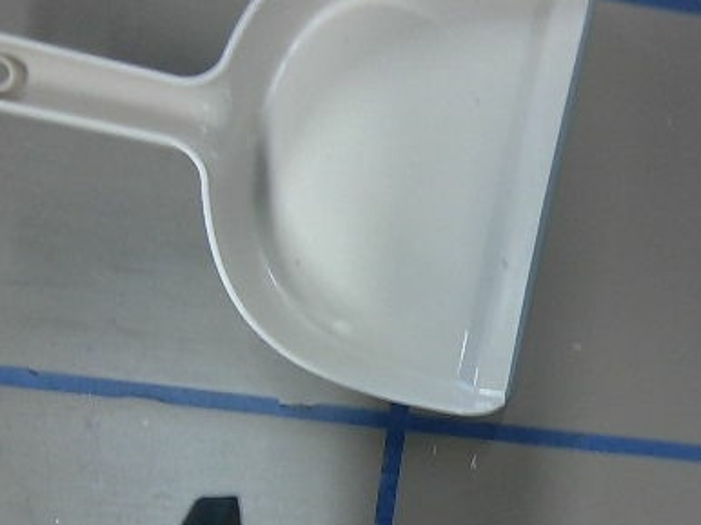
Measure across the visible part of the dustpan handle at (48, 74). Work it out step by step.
Actual size ~ 3.2 cm
Edge pixels: (39, 118), (55, 47)
Apparent size = sqrt((55 - 39)**2 + (118 - 47)**2) = 73 px
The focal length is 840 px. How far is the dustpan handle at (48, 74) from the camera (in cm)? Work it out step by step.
Distance = focal length * actual size / apparent size = 840 * 3.2 / 73 = 36.8 cm
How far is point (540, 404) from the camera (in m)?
0.452
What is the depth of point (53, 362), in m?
0.432
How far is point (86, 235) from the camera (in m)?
0.432
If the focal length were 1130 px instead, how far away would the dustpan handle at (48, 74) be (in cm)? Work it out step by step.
Distance = focal length * actual size / apparent size = 1130 * 3.2 / 73 = 49.5 cm
